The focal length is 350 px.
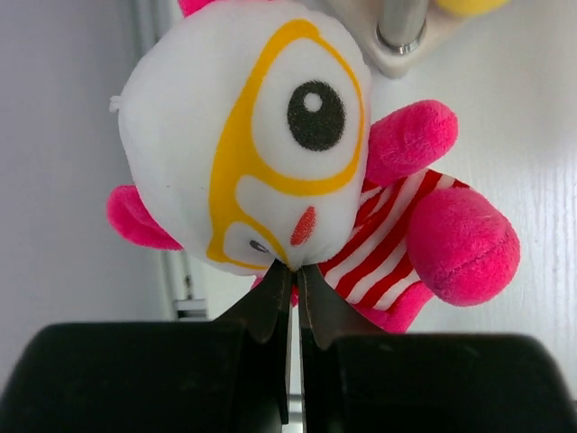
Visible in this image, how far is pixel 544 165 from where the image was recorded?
0.256 metres

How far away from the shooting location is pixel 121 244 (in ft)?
1.113

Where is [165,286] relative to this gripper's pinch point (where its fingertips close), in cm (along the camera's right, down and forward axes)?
(-13.4, 5.3, 21.6)

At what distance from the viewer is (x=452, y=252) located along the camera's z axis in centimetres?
10.0

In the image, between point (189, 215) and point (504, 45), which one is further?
point (504, 45)

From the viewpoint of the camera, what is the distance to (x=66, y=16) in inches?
11.66

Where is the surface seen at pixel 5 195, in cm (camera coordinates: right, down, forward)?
(-19.6, -1.5, 23.7)

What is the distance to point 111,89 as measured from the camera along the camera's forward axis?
0.340 metres

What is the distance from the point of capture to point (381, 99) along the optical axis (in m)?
0.278

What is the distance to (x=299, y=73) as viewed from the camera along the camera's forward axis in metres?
0.097

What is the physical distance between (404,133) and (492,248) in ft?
0.140

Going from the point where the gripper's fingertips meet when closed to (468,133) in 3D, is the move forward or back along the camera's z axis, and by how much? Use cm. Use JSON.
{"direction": "forward", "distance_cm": 11.6}

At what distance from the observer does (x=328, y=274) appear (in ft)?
0.463

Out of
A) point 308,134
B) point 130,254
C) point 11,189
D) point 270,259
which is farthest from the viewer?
point 130,254

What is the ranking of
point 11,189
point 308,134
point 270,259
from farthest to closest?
point 11,189
point 270,259
point 308,134

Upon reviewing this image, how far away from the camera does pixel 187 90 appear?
0.096 metres

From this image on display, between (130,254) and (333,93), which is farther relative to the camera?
(130,254)

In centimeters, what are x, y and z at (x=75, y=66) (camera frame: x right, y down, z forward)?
(-18.8, -13.0, 30.1)

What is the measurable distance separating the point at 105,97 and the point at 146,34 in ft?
0.254

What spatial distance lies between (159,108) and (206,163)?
0.065 feet

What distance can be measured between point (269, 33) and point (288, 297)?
0.239 ft

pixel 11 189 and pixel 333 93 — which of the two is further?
pixel 11 189

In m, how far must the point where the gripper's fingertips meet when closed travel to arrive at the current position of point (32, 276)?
0.216

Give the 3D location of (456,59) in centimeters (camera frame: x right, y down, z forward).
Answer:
(12.3, -11.9, 26.3)

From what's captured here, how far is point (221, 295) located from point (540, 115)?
29.5 cm

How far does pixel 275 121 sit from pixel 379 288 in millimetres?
83

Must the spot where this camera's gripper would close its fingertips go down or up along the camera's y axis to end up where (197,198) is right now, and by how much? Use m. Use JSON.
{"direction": "up", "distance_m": 0.025}
